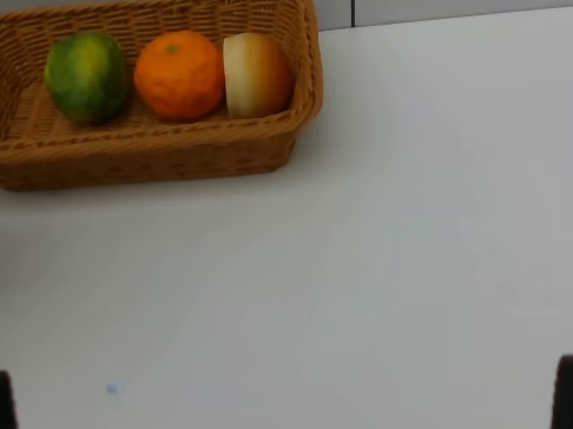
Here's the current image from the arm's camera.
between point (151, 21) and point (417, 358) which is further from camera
It's point (151, 21).

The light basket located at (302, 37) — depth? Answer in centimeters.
It's 50.5 centimetres away.

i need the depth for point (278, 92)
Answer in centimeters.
The depth is 48.5 centimetres.

